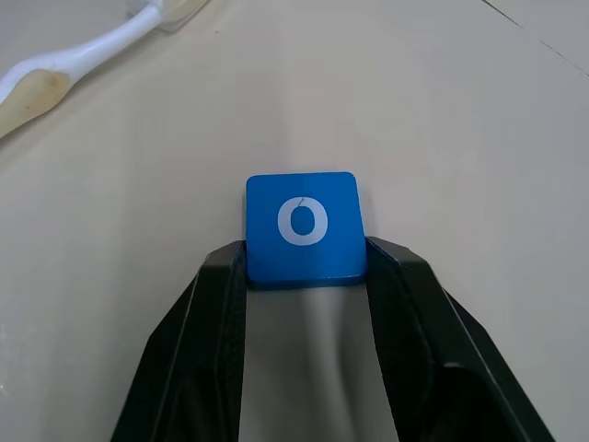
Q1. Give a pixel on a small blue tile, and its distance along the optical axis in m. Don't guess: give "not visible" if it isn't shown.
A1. x=303, y=226, 0.097 m

